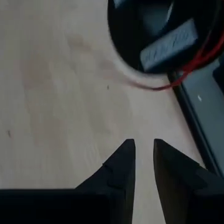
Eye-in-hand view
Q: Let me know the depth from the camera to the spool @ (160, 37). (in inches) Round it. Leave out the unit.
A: 4
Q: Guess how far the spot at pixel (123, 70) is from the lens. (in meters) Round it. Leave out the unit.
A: 0.41
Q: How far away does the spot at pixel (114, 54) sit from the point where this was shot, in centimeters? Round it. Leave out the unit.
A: 41
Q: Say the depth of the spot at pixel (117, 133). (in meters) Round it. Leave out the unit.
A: 0.34
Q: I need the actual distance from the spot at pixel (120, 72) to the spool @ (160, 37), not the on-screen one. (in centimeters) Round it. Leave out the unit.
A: 30
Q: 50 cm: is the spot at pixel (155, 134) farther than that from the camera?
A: no
